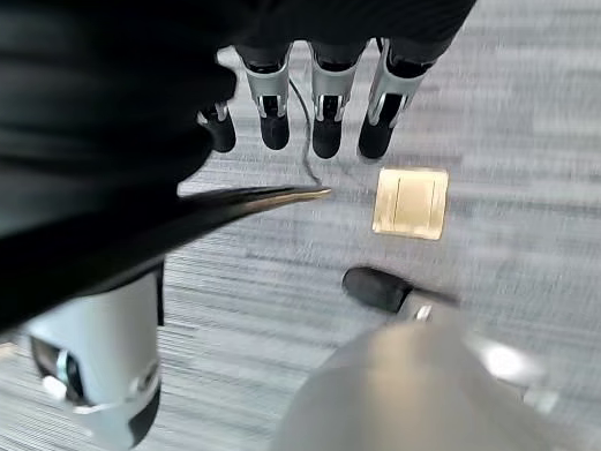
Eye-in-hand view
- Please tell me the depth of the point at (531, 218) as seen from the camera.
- 580 millimetres
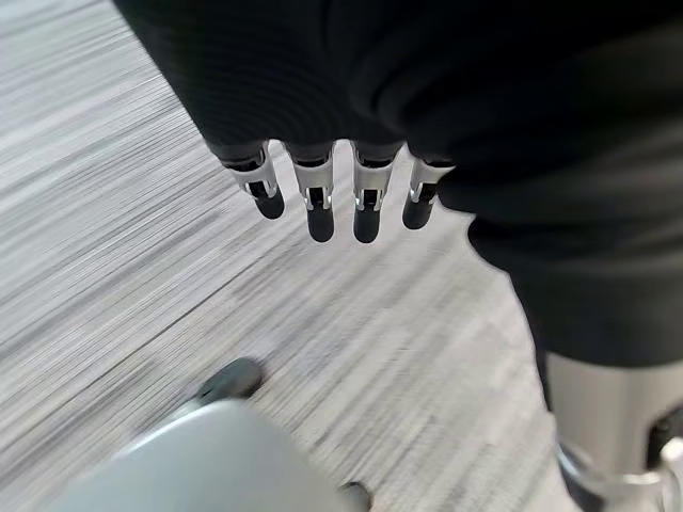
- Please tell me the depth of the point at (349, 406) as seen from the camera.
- 591 millimetres
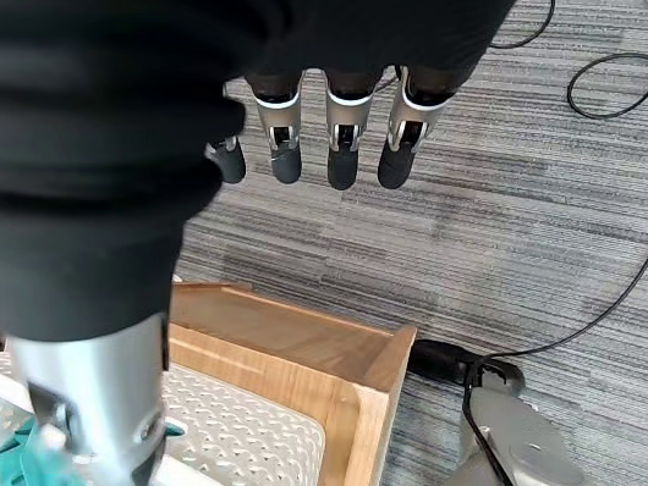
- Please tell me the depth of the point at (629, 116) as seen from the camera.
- 631 millimetres
